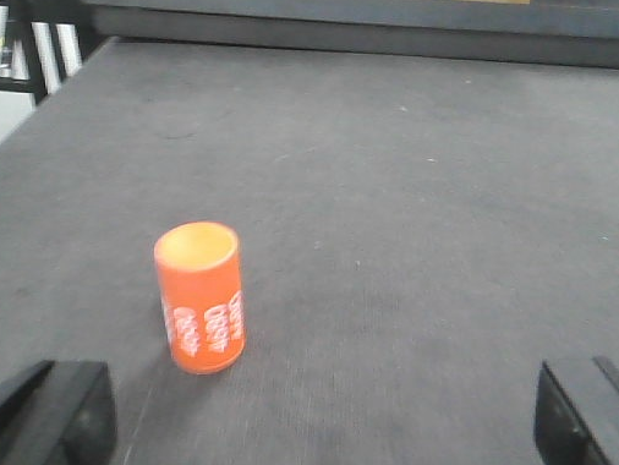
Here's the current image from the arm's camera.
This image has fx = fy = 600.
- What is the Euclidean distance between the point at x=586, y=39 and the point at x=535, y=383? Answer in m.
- Straight line: 0.575m.
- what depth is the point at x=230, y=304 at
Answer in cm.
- Somewhere near 34.5cm.
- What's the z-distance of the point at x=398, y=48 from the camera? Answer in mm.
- It's roughly 799mm from the lens.
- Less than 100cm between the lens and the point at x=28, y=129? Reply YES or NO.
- YES
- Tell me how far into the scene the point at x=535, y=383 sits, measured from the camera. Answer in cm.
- Its depth is about 36.7cm.
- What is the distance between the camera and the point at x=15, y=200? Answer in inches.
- The camera is 20.2in from the point at x=15, y=200.
